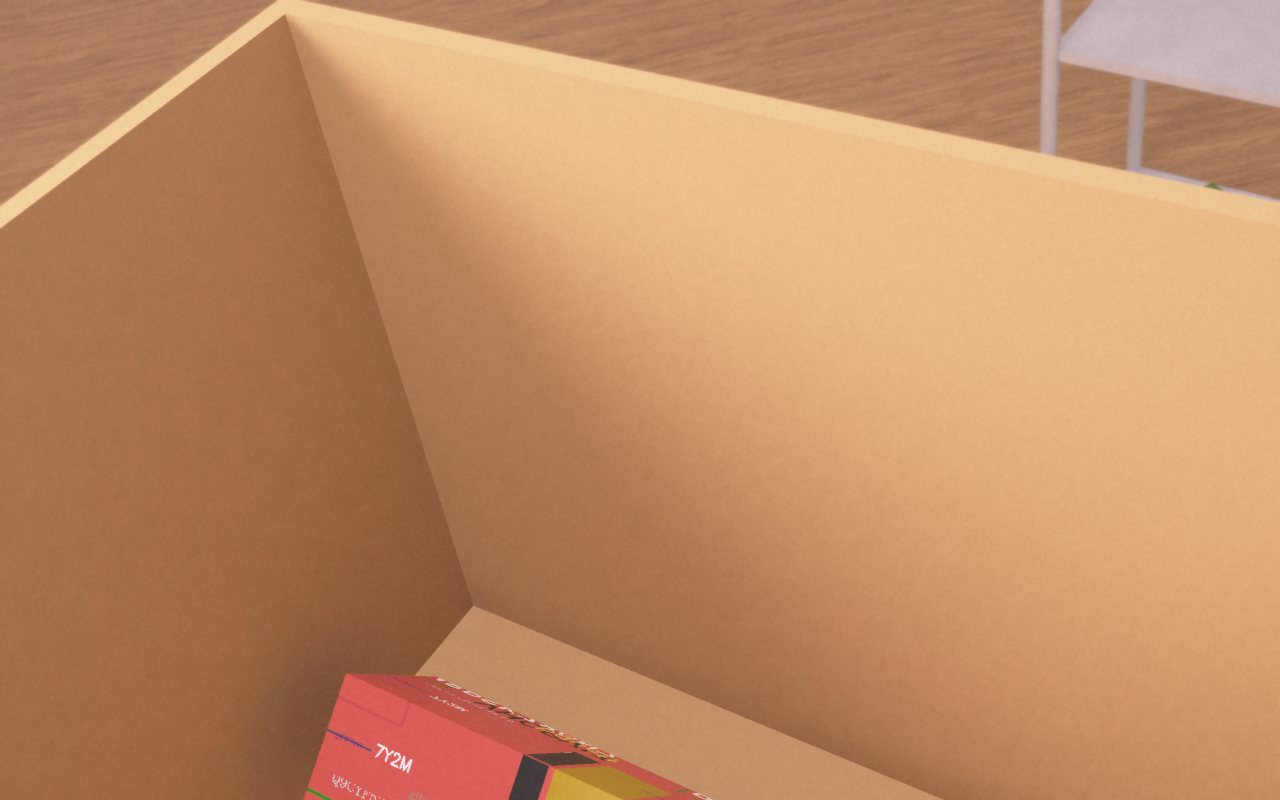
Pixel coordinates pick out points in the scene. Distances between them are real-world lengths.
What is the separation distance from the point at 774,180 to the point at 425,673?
241 mm

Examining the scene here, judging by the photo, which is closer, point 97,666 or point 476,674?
point 97,666

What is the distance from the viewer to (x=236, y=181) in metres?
0.396

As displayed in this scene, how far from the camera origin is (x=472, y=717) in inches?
17.52

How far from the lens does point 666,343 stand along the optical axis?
397mm

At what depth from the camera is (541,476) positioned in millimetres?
465

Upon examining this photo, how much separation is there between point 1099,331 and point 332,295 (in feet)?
0.678

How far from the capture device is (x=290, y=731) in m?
0.473

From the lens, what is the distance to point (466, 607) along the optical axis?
0.535 m

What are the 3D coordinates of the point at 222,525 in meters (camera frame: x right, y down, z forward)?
(-0.107, 0.032, 0.425)

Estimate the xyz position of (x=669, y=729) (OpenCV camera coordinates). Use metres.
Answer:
(0.009, 0.098, 0.491)

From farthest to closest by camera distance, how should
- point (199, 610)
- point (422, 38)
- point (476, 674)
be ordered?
point (476, 674)
point (199, 610)
point (422, 38)

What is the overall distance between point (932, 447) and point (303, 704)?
0.683ft

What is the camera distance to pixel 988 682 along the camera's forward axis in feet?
1.358

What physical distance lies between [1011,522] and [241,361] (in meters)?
0.192

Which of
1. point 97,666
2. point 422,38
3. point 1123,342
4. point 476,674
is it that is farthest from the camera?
point 476,674

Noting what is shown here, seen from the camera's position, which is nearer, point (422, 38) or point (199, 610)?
point (422, 38)

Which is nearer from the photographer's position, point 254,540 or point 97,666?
point 97,666

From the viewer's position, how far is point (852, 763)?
473 mm

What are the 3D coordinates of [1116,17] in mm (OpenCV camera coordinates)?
(492, -395, 1705)

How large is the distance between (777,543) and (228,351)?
0.147 meters

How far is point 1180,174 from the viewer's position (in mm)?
2011

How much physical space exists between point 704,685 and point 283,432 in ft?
0.484
